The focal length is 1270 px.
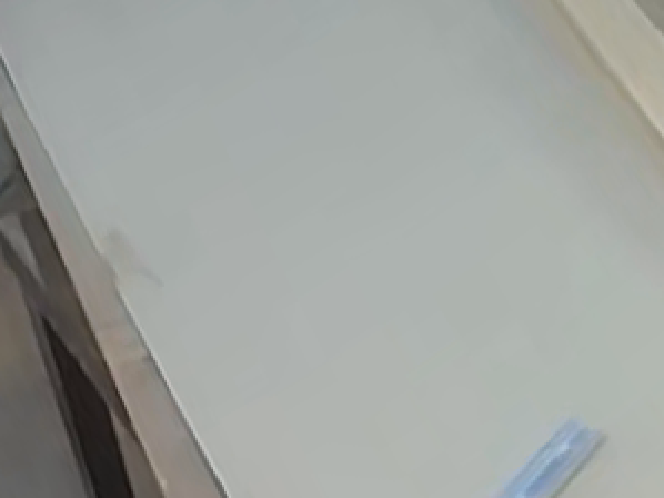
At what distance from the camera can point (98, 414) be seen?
3.010 feet

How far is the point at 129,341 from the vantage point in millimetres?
682

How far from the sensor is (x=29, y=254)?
86.6cm

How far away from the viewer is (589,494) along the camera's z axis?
0.572 meters

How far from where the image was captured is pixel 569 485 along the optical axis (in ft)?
1.892

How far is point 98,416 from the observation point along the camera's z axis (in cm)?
92.2
